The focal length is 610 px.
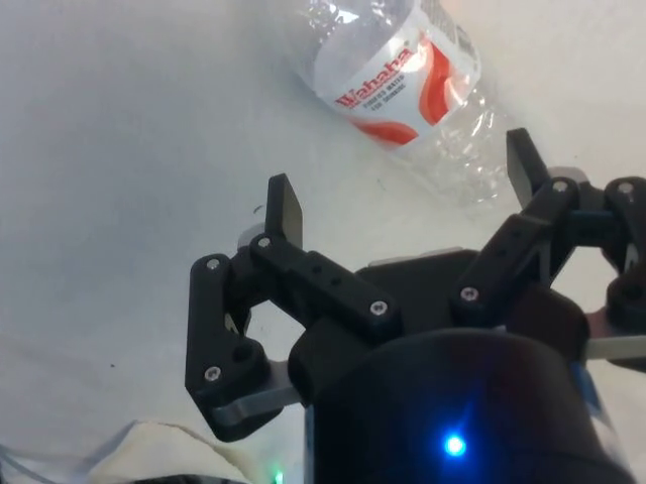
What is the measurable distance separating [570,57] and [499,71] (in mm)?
38

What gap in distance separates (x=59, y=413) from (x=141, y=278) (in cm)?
20.3

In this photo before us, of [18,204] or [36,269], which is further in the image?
[36,269]

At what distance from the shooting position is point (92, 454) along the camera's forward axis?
60.4cm

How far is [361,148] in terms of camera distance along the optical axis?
0.368m

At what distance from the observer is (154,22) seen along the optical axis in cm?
30.9

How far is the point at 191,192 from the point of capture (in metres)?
0.385

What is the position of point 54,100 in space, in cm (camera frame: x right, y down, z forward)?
(-14.7, -8.3, 33.6)

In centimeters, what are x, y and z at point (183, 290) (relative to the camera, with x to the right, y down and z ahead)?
(-10.3, 2.8, 44.8)

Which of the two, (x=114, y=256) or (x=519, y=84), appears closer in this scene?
(x=519, y=84)

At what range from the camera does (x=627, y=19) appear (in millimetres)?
319

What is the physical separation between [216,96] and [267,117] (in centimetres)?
3.1

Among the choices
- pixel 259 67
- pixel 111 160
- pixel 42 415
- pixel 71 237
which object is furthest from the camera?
pixel 42 415

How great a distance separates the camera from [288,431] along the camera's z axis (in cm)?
54.0

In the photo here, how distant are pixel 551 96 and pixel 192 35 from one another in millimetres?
199

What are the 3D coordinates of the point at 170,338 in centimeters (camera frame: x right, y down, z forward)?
(-12.2, 6.7, 48.5)

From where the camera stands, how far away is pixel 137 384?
1.730ft

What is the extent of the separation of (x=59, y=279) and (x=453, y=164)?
288 mm

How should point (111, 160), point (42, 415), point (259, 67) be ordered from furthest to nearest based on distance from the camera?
1. point (42, 415)
2. point (111, 160)
3. point (259, 67)

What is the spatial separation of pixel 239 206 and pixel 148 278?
0.096 meters

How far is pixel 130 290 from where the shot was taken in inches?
17.55

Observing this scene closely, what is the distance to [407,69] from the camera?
0.874ft

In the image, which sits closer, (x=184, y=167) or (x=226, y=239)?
(x=184, y=167)
